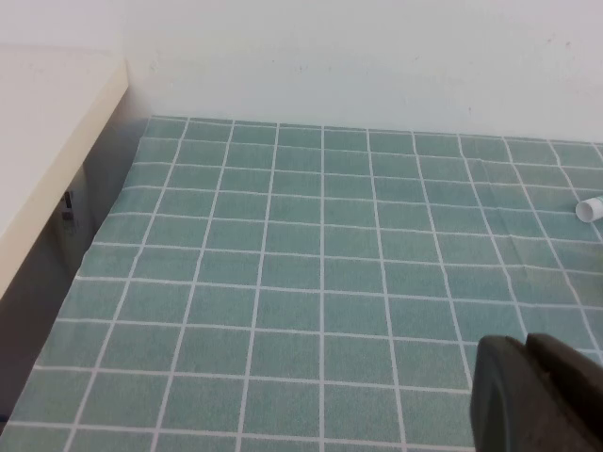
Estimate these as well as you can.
Which of these two is further from the camera: point [374, 86], point [350, 272]?
A) point [350, 272]
B) point [374, 86]
-> B
Is point [578, 111] at a shallower depth than point [132, 299]?
A) Yes
B) No
-> B
Compared with point [387, 124], is point [220, 363] farther from the camera?
A) No
B) Yes
-> A
i need the depth for point [390, 53]
A) 57 centimeters
B) 35 centimeters
-> A
